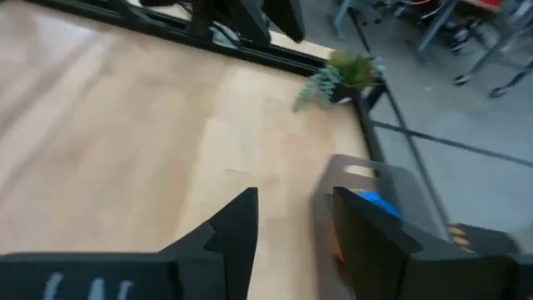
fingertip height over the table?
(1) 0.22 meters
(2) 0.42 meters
1
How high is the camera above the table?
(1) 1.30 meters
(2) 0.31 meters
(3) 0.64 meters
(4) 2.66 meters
2
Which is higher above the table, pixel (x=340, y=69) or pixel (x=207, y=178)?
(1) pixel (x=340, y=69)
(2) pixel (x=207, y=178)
1
